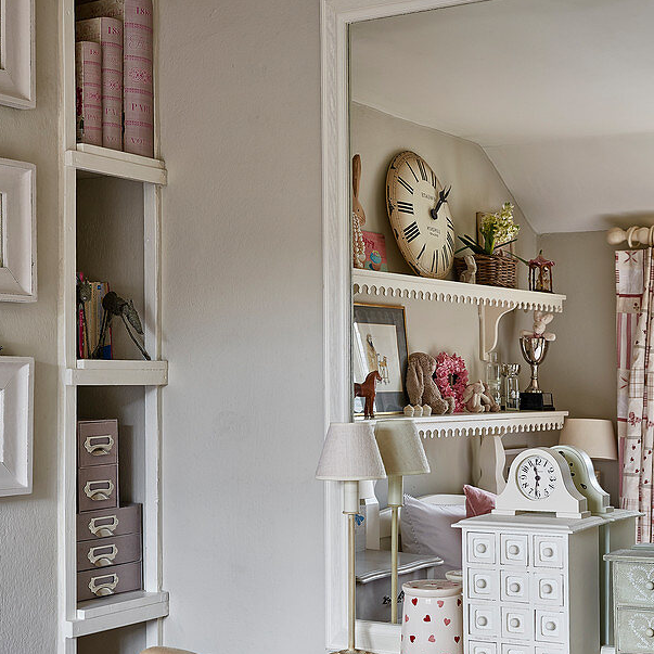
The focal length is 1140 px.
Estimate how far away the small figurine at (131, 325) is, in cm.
284.6
